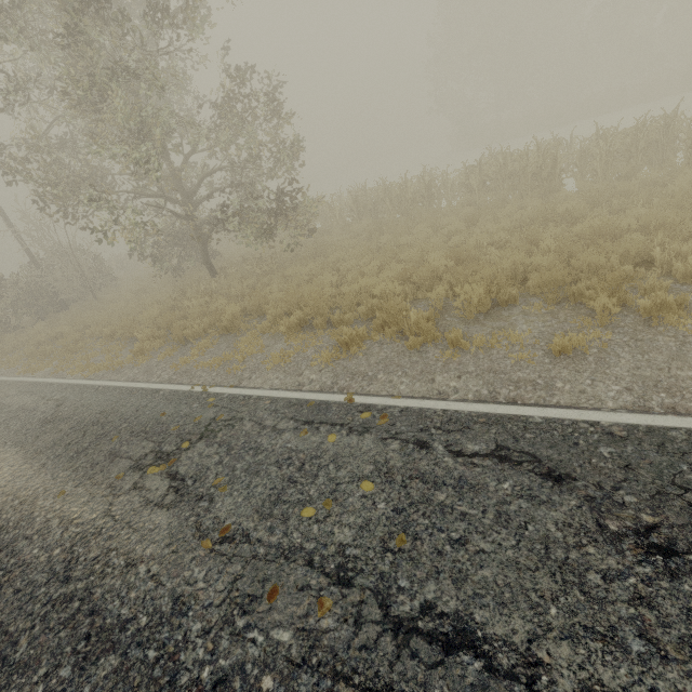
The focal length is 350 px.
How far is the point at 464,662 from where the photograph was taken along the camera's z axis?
7.36ft

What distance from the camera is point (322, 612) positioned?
271 cm

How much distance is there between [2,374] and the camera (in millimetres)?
12805

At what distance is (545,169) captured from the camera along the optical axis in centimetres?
1145

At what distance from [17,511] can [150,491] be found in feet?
7.45

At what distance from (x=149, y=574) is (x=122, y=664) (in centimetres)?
73

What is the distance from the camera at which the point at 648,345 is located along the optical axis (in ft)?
14.9

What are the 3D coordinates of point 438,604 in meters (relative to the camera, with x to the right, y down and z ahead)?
(0.68, 1.91, 2.55)

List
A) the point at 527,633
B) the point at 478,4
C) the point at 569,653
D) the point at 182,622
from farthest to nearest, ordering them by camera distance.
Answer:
the point at 478,4 > the point at 182,622 > the point at 527,633 > the point at 569,653

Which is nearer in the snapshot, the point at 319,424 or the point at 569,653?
the point at 569,653

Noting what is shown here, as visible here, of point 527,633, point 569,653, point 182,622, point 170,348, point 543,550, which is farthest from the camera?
point 170,348

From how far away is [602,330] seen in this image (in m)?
5.07

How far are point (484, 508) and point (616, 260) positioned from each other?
233 inches

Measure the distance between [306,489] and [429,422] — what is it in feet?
5.46

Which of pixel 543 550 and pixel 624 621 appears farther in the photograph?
pixel 543 550

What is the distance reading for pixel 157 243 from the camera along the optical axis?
16.1 meters

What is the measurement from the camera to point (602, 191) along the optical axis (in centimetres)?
933

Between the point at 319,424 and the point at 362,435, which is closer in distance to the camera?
the point at 362,435

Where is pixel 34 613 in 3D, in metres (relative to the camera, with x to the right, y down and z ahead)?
(-3.14, 2.69, 3.48)

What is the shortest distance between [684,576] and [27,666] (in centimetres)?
527

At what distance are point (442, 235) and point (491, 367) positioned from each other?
7328 millimetres

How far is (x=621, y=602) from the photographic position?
2281 millimetres

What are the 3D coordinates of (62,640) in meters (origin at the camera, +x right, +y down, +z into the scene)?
(-2.58, 2.68, 3.15)
